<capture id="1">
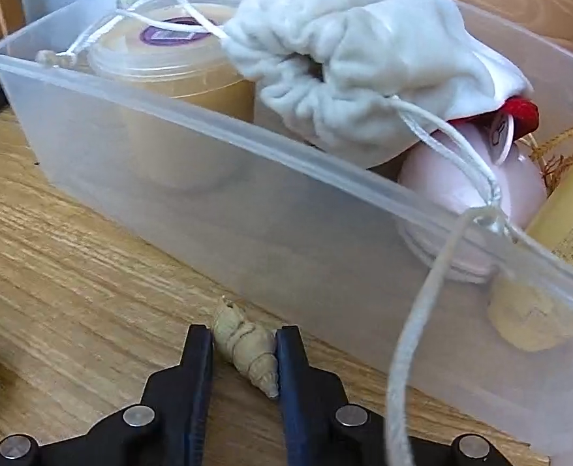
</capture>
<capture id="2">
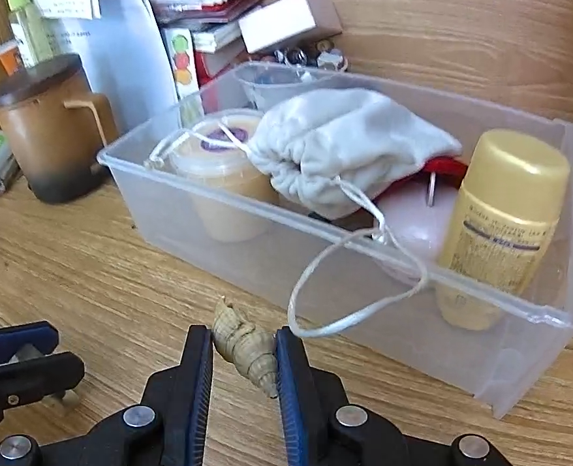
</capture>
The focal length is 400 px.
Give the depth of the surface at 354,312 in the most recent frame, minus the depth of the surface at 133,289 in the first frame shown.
1.7 inches
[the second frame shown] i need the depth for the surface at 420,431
Around 6.4 inches
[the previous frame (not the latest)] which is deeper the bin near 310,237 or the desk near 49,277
The desk
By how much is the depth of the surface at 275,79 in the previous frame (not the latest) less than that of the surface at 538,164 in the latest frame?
0.9 inches
